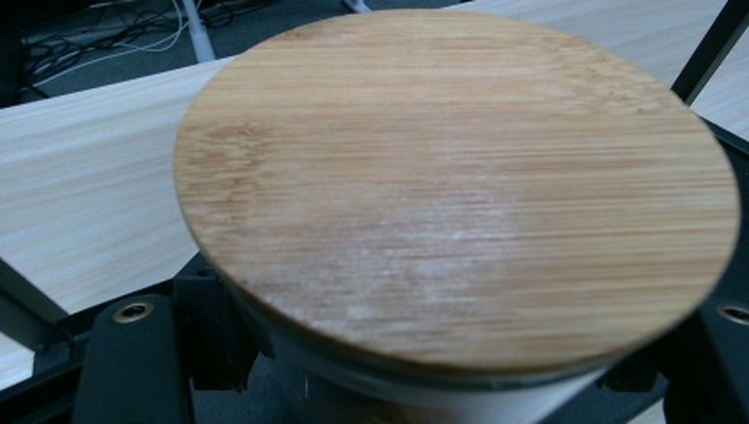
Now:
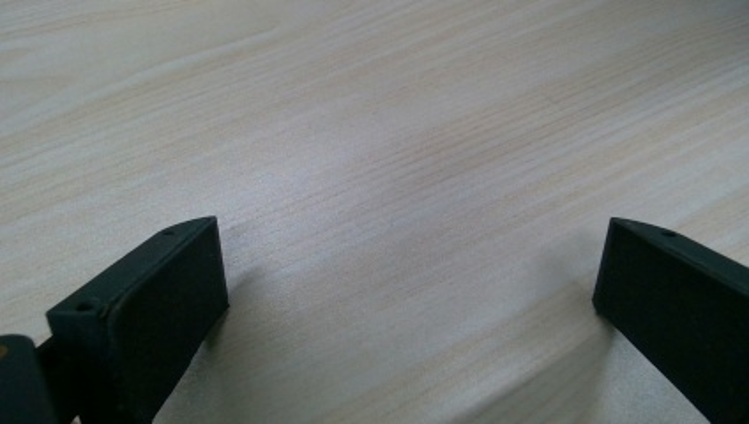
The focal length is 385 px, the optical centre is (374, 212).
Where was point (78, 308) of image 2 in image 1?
on the gripper
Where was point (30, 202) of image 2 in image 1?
out of view
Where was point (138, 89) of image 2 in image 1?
out of view
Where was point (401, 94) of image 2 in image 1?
out of view
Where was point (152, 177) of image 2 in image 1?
out of view
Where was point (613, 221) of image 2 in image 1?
on the gripper
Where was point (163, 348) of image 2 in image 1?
on the gripper
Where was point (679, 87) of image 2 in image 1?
out of view
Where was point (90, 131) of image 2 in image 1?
out of view
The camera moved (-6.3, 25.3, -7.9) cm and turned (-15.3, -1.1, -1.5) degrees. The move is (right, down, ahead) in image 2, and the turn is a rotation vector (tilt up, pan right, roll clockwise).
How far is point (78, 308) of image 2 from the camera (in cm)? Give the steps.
In image 1: it moves with the camera, so can't triangulate
Estimated depth ≈ 5.2 cm
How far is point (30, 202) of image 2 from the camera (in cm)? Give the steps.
In image 1: out of view, so can't triangulate
Estimated depth ≈ 11.1 cm
